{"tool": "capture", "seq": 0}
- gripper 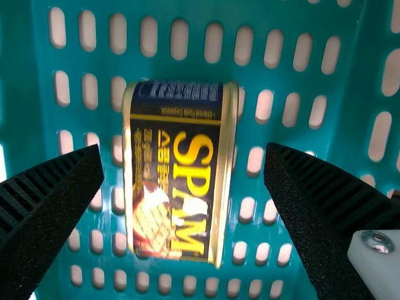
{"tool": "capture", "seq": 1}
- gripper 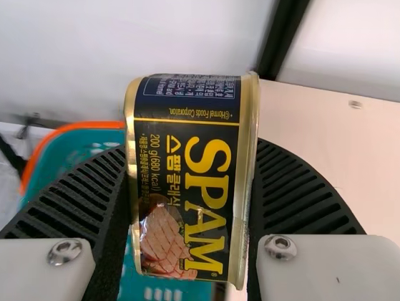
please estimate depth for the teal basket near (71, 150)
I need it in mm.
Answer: 474
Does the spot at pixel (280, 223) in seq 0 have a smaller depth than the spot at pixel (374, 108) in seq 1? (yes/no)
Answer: Yes.
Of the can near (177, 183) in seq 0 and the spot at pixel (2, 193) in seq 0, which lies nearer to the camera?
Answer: spot at pixel (2, 193) in seq 0
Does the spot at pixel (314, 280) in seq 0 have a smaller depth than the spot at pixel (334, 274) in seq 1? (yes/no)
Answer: No.
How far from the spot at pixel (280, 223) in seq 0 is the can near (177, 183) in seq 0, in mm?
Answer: 108
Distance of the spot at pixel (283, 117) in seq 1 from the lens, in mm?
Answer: 424
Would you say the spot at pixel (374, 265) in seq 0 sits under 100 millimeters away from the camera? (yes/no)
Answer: Yes.
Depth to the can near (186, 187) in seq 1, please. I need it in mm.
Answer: 104
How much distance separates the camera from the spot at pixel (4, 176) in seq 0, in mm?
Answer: 144
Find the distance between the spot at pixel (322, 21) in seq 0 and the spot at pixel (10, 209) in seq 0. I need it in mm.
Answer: 177
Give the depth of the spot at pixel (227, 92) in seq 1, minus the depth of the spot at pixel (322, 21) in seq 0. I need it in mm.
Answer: -49
